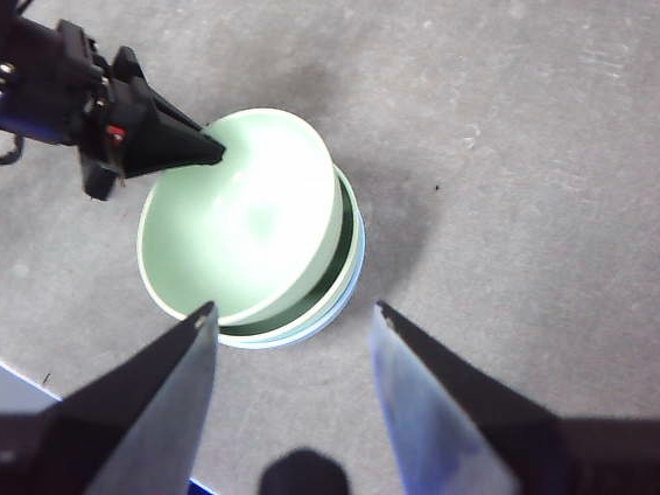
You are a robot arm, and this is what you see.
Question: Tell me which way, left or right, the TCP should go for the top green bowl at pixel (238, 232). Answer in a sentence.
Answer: Compared with the jaws, the top green bowl is off to the left.

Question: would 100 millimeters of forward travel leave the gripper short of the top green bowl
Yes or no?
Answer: yes

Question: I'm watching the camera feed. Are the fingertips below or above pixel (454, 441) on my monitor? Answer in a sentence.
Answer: The fingertips appear above pixel (454, 441) in the 2D image.

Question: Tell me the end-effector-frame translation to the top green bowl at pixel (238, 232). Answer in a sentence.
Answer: Using the gripper's own axes, the move from the fingertips to the top green bowl at pixel (238, 232) is 39 millimeters left, 71 millimeters down and 216 millimeters forward.

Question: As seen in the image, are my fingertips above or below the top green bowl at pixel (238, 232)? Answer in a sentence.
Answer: The fingertips appear below the top green bowl at pixel (238, 232) in the image.

